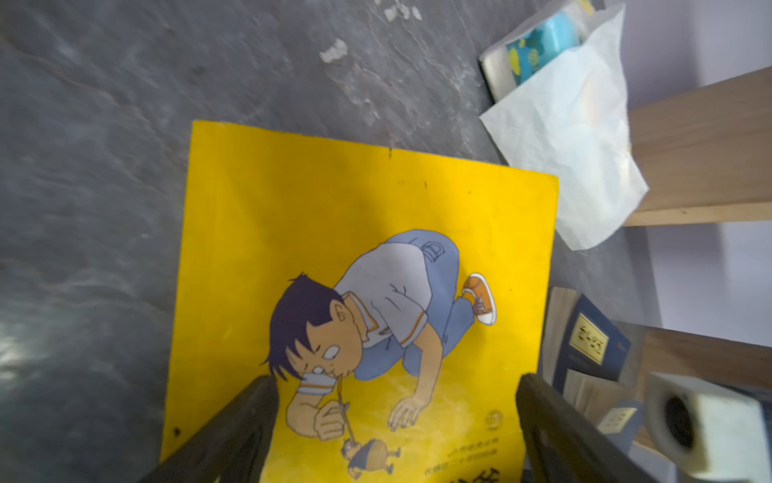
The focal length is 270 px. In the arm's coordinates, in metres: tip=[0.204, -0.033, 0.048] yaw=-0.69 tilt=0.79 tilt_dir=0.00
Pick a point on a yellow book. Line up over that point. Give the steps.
Yellow book: pixel (367, 209)
Spot straight below the gripper: (374, 385)
Offset right in the image ~ -0.004 m
Offset up in the image ~ 0.060 m
Image right, in the arm's axes = (cos(yaw), sin(yaw)) = (cos(-0.69), sin(-0.69)) = (0.771, -0.637)
Image up, in the arm's axes = (-sin(yaw), cos(yaw)) = (0.637, 0.771)
Move = offset right * image right + offset up * image up = -0.004 * (0.771, -0.637) + 0.060 * (0.637, 0.771) = (0.035, 0.049) m
Target = tip + move = (0.204, -0.033) + (0.035, 0.049) = (0.239, 0.016) m
Distance to move = sqrt(0.035**2 + 0.049**2) = 0.060 m
Lined up already (within 0.02 m)? 0.060 >= 0.02, so no
